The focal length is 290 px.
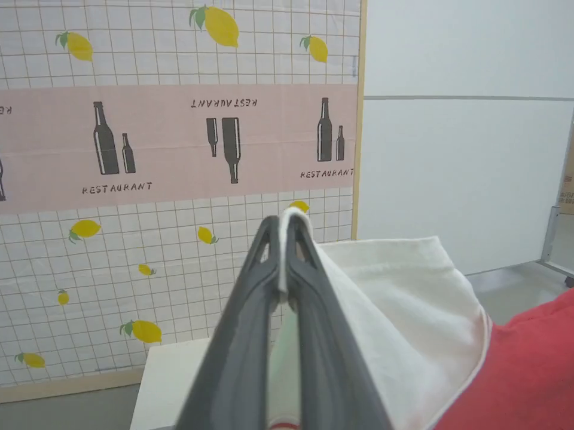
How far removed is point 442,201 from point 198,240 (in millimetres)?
1008

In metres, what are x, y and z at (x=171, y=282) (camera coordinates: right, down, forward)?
(-0.343, 0.201, 0.846)

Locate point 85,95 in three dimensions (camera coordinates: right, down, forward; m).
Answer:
(-0.472, -0.279, 0.633)

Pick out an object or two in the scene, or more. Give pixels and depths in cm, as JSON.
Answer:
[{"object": "pale block", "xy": [169, 383], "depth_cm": 78.1}, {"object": "white wall panel", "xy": [469, 131], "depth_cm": 119.1}, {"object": "lemon-and-bottle patterned partition", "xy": [128, 178], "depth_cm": 72.3}]

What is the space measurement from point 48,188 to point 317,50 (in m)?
0.777

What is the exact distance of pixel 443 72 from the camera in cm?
107.3

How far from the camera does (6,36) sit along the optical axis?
54.9cm

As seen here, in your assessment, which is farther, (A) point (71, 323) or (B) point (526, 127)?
(B) point (526, 127)

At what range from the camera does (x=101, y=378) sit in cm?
88.1

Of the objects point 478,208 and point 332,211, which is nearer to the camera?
point 332,211

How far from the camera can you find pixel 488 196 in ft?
4.361

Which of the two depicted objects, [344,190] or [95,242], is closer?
[95,242]

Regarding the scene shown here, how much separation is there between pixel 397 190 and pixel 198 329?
2.930ft

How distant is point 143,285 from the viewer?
82.4cm

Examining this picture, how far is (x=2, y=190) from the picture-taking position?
64.4cm

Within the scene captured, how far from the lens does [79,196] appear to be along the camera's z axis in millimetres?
701

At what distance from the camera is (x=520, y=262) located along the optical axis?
1.538 m

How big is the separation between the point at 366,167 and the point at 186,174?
657mm
